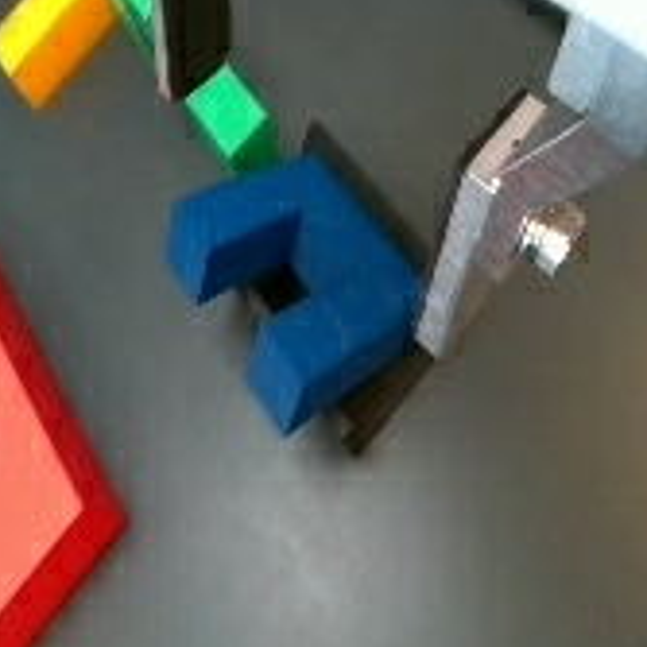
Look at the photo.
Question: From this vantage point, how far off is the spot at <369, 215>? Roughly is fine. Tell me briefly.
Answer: 0.35 meters from the camera.

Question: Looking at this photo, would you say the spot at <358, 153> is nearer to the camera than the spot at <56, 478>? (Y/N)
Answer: N

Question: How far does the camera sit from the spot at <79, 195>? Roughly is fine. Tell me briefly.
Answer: Maybe 0.42 meters.

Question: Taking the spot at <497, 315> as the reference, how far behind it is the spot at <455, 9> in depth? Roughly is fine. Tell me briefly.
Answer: That's about 0.05 meters.

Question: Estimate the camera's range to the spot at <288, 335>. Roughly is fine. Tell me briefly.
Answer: It's about 0.27 meters away.

